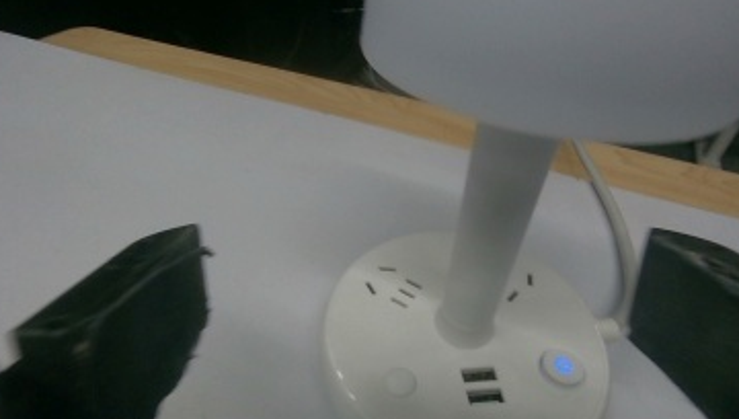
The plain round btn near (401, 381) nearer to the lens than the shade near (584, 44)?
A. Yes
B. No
B

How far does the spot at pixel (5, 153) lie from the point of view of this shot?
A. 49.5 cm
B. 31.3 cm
B

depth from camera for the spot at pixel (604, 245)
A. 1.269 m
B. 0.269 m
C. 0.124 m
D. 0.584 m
B

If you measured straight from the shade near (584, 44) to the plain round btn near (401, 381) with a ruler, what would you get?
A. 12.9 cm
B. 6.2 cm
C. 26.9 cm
A

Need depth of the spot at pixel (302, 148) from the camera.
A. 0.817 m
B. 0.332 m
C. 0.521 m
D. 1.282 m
B

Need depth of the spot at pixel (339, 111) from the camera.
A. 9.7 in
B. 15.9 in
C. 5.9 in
B

